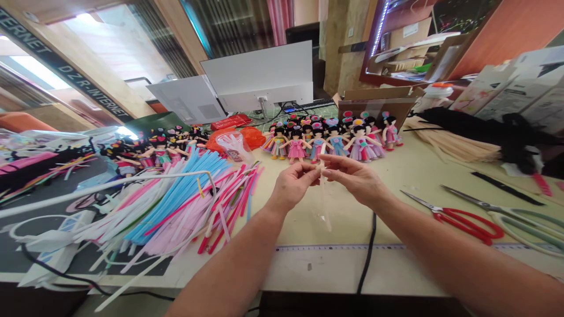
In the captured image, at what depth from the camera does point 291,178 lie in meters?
0.248

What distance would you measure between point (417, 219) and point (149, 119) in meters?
1.142

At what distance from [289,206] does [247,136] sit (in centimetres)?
43.5

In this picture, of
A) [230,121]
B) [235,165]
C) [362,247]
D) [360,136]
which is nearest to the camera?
[362,247]

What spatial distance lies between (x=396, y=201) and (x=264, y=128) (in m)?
0.674

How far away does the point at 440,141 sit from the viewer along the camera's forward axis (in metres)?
0.426

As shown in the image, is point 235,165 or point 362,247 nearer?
point 362,247

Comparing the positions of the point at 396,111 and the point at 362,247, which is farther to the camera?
the point at 396,111

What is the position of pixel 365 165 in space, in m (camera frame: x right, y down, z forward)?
(0.141, 0.014, 0.233)

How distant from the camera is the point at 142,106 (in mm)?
3117

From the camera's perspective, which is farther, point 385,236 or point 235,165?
point 235,165

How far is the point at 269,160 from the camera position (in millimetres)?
516

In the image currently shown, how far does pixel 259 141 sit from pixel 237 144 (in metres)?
0.135

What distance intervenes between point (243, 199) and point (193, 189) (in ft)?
0.426

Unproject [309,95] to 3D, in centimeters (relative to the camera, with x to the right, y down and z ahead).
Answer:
(15.4, -46.5, 76.2)

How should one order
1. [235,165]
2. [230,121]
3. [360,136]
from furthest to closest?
[230,121], [235,165], [360,136]

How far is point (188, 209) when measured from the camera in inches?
12.78

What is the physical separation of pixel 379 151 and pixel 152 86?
1175mm

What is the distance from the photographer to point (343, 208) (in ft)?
1.036

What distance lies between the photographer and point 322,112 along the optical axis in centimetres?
81.9

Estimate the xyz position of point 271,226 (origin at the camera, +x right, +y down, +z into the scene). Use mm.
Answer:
(-16, 142, 220)

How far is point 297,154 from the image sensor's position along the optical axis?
1.477 ft

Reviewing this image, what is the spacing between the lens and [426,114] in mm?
1887
